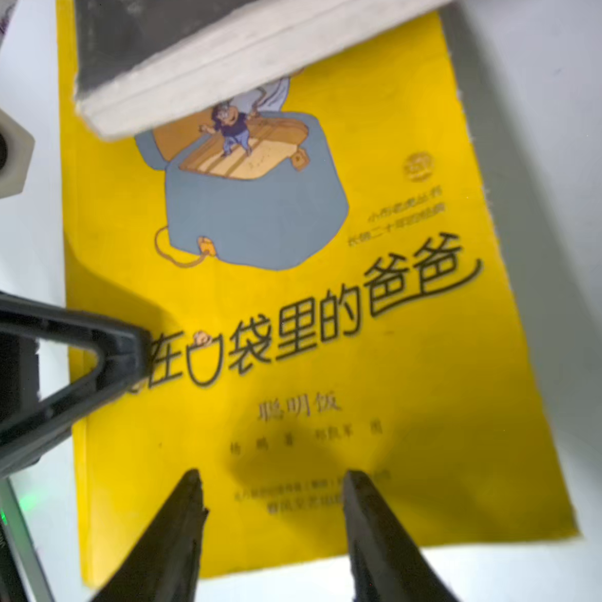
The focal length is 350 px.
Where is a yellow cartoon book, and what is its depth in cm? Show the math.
Pixel: (281, 230)
Edge pixels: (67, 289), (499, 253)
Size in pixels = √((499 - 67)² + (289 - 253)²) = 433 px
Real size ≈ 14.1 cm
Distance = focal length × real size / size in pixels = 350 × 14.1 / 433 = 11.4 cm
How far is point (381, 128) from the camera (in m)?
0.10
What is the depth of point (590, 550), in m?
0.11
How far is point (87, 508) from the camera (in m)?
0.12
